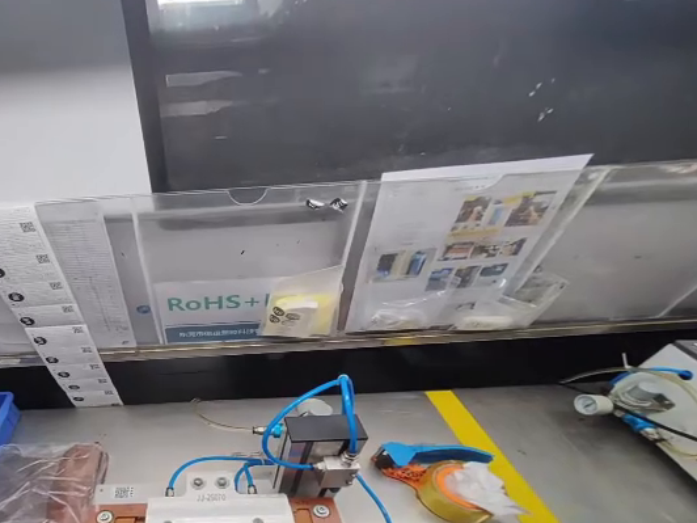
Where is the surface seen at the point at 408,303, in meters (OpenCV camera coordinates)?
(0.079, 0.080, 0.641)

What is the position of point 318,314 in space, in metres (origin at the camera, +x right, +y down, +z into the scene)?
(-0.035, 0.091, 0.574)

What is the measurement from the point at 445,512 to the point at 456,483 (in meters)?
0.055

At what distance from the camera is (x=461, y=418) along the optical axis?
79.0cm

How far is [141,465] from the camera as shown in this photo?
0.516 m

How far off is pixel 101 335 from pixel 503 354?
5.379ft

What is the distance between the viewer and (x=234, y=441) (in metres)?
0.625

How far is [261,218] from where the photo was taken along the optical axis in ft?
1.627

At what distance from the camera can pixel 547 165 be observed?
57.5 cm

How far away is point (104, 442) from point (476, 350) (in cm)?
154.0

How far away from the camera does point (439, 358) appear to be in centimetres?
174.6

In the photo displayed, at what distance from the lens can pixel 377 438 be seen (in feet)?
2.232

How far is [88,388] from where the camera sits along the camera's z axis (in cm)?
57.9

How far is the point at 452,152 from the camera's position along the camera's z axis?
0.567 meters

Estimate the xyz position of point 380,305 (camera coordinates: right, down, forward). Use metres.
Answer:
(0.044, 0.082, 0.635)
